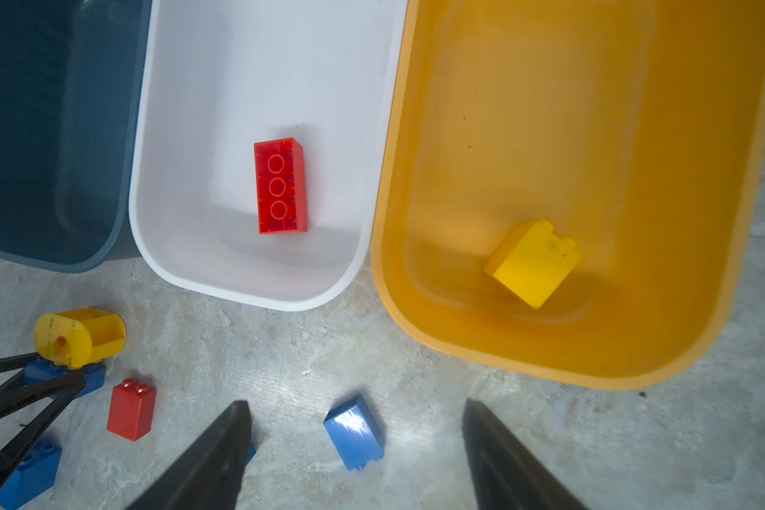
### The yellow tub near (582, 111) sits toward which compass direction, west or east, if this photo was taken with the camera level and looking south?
West

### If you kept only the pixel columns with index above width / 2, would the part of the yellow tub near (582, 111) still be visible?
Yes

